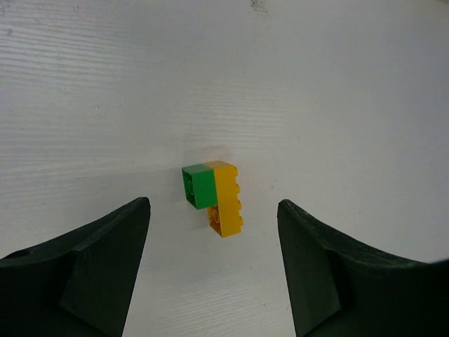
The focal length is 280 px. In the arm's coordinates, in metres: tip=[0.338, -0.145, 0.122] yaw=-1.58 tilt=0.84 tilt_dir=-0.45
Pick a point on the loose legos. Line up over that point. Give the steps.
Loose legos: pixel (224, 200)
Spot straight below the gripper: (164, 176)
Error right in the image: about 0.044 m
Error up in the image: about -0.019 m
Image right, in the arm's axes = (cos(yaw), sin(yaw)) = (cos(-1.58), sin(-1.58)) = (-0.009, -1.000)
Image up, in the arm's axes = (-sin(yaw), cos(yaw)) = (1.000, -0.009)
Move = error right * image right + error up * image up = 0.044 * (-0.009, -1.000) + (-0.019) * (1.000, -0.009) = (-0.019, -0.044) m
New position = tip + move = (0.338, -0.145) + (-0.019, -0.044) = (0.319, -0.189) m
Length of the move = sqrt((-0.019)^2 + (-0.044)^2) = 0.048 m
Lined up before moving (within 0.02 m)? 0.048 >= 0.02, so no
